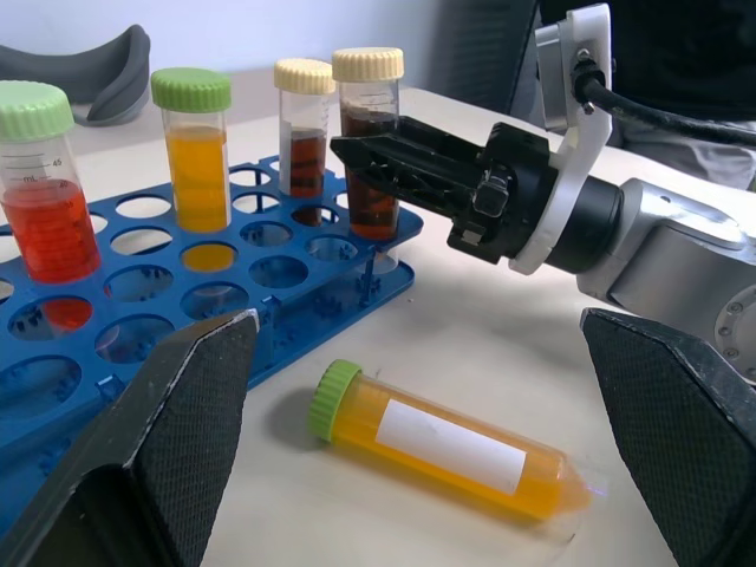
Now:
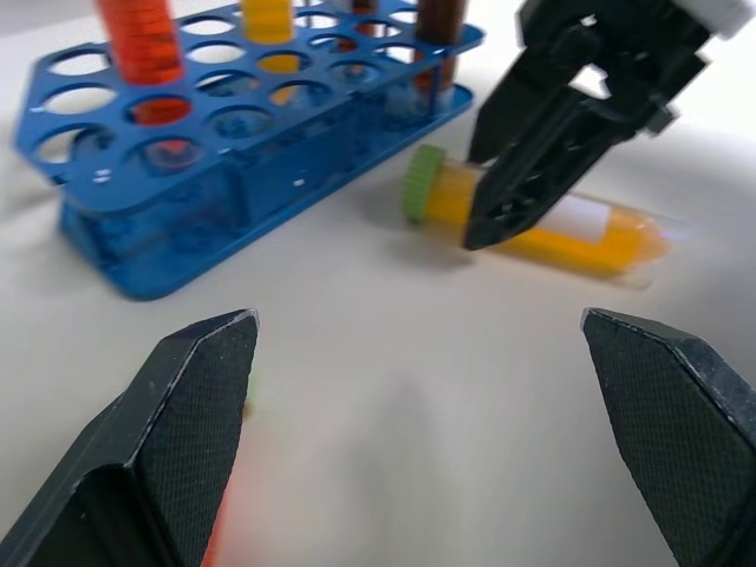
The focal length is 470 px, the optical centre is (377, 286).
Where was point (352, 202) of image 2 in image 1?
[263, 410]
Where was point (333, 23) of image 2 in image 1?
[274, 206]
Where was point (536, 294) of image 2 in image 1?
[445, 549]
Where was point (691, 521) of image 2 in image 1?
on the gripper
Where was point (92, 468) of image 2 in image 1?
on the gripper
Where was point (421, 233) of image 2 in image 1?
[330, 454]
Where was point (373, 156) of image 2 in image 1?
[296, 350]
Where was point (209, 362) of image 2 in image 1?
on the gripper
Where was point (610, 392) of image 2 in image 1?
on the gripper
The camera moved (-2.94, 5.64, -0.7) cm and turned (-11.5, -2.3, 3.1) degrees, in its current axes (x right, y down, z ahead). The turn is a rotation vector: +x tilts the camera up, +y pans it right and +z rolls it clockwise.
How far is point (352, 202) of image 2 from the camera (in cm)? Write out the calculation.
Same point in image 1: (263, 410)
Lens distortion: small
Without the rotation = (263, 410) rotated by (11.5, 2.3, -3.1) degrees = (290, 318)
Parallax in y = 318 - 202 = 116 px
Pixels from centre = 318 - 286 = 32 px
Depth = (focal length * move down - pixels from centre * move ahead) / parallax = (470 * 5.64 - 32 * (-0.7)) / 116 = (2650.8 - (-22.4)) / 116 = 2673.2 / 116 = 23.0 cm
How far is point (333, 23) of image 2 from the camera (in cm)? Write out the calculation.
Same point in image 1: (274, 206)
Lens distortion: small
Without the rotation = (274, 206) rotated by (11.5, 2.3, -3.1) degrees = (282, 111)
Parallax in y = 111 - 23 = 88 px
Pixels from centre = 111 - 286 = -175 px
Depth = (focal length * move down - pixels from centre * move ahead) / parallax = (470 * 5.64 - (-175) * (-0.7)) / 88 = (2650.8 - 122.5) / 88 = 2528.3 / 88 = 28.7 cm
